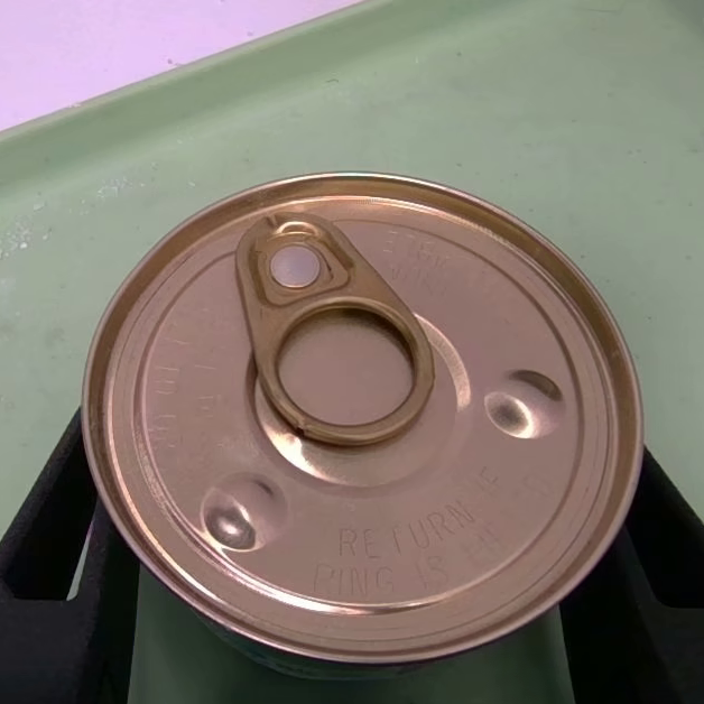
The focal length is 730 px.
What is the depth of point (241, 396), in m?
0.089
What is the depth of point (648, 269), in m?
0.135
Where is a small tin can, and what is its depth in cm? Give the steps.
Location: (363, 394)
Edges: (105, 506), (618, 329)
Apparent span = sqrt((618 - 105)^2 + (506 - 329)^2) = 543 px
Actual span ≈ 6.6 cm
Distance from the camera = focal length * actual span / apparent span = 730 * 6.6 / 543 = 8.9 cm
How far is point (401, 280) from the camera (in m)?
0.096
